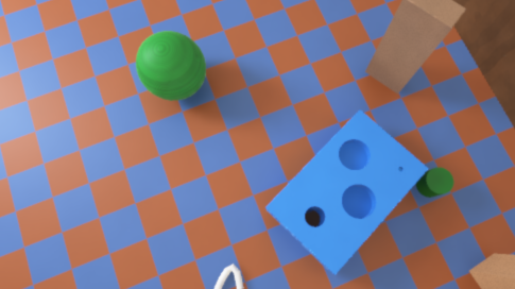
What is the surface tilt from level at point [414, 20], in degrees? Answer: 90°.
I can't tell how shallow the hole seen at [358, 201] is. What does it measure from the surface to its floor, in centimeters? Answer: 1.5 centimetres.
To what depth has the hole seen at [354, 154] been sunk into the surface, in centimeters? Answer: 1.1 centimetres.
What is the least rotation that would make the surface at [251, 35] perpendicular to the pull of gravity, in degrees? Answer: 0°.
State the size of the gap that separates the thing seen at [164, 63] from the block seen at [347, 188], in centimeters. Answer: 13.2 centimetres.
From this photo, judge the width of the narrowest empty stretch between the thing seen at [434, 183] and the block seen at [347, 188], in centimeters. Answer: 0.4 centimetres.
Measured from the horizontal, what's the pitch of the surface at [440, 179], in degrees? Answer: 0°.
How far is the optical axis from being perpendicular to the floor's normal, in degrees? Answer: 74°.
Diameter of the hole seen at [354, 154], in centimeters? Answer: 3.0 centimetres.
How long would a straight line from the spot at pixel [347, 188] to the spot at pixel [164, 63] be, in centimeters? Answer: 20.5 centimetres.
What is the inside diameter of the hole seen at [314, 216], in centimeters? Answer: 1.9 centimetres.
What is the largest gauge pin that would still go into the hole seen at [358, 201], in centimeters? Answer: 3.1 centimetres.
